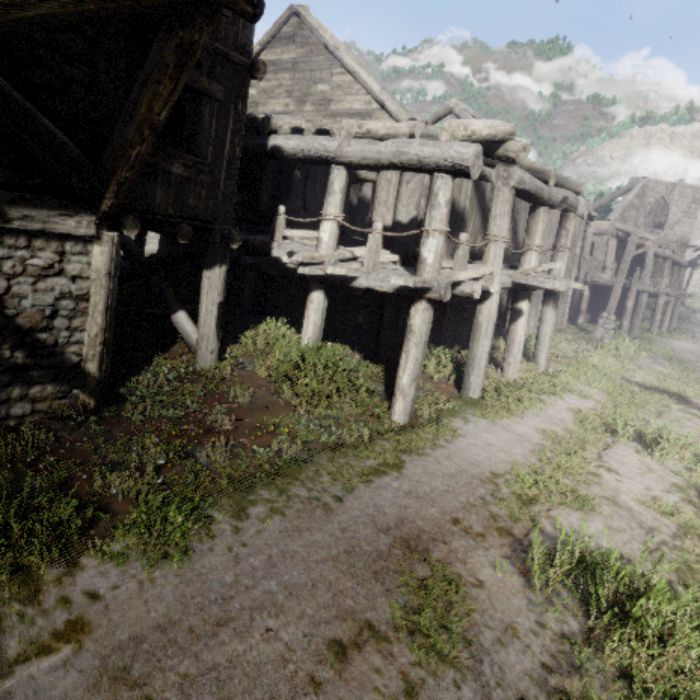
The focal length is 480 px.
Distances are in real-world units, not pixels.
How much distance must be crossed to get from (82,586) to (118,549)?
0.48 metres

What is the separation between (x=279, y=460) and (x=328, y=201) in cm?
522

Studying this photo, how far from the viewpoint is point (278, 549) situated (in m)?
5.02

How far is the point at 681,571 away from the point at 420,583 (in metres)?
3.29

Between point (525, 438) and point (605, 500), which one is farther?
point (525, 438)

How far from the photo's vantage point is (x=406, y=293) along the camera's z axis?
8.33m

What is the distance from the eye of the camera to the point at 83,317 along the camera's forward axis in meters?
6.74

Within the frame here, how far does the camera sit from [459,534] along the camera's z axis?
227 inches

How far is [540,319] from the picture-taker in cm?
1385

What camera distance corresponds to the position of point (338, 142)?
9.31m

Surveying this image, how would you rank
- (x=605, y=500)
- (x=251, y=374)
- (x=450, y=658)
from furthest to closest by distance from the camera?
1. (x=251, y=374)
2. (x=605, y=500)
3. (x=450, y=658)

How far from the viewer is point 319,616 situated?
4.41 meters

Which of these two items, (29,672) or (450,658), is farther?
(450,658)

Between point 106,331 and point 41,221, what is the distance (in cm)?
178

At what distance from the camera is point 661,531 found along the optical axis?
21.4 feet

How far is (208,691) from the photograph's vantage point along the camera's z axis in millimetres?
3673

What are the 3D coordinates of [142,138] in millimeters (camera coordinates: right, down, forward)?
(-2485, -2550, 5574)

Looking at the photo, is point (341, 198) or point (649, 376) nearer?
point (341, 198)

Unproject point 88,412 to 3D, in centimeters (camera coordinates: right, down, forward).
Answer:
(-381, 88, 715)

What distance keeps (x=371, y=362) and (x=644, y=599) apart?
7.52 meters

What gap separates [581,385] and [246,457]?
943 cm

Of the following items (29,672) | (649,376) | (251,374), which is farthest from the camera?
(649,376)

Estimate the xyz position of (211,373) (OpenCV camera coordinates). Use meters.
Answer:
(-2.54, 0.39, 8.98)
